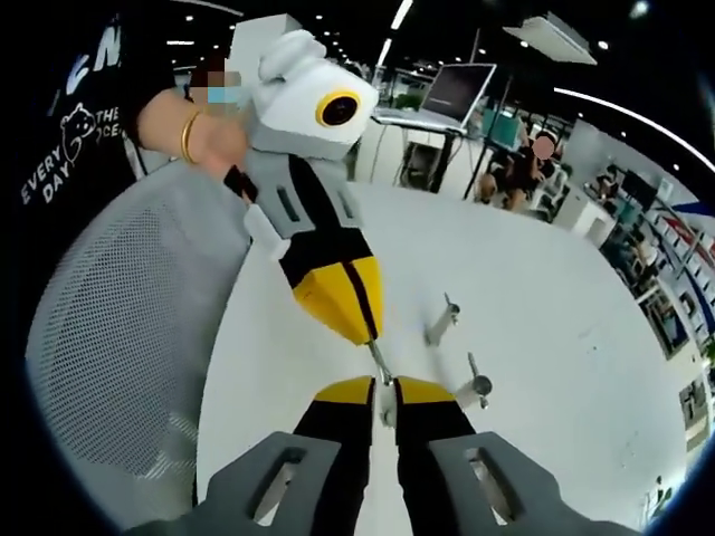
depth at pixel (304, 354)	21.9 cm
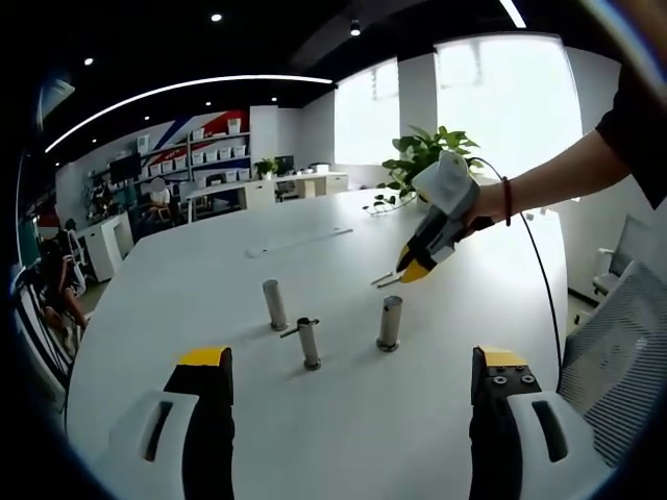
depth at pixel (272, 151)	493.2 cm
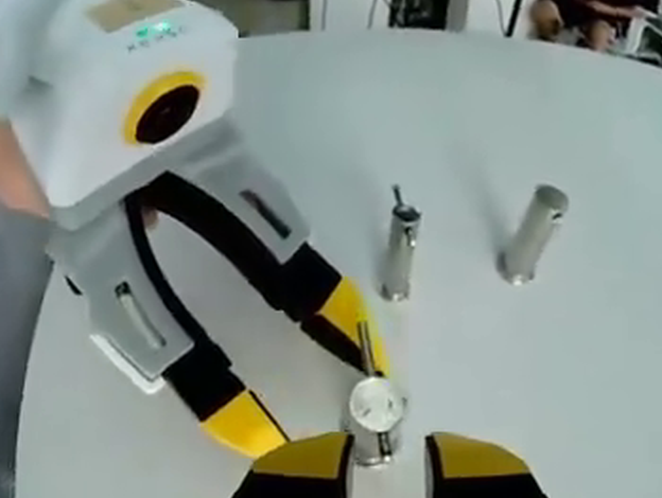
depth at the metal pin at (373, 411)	12.1 cm
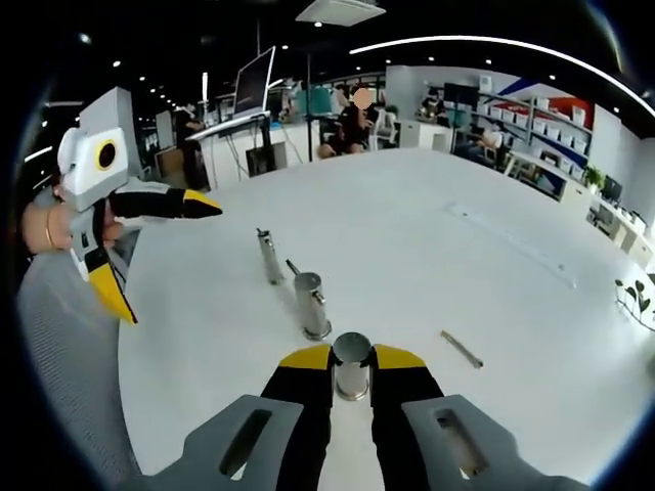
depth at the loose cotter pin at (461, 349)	15.9 cm
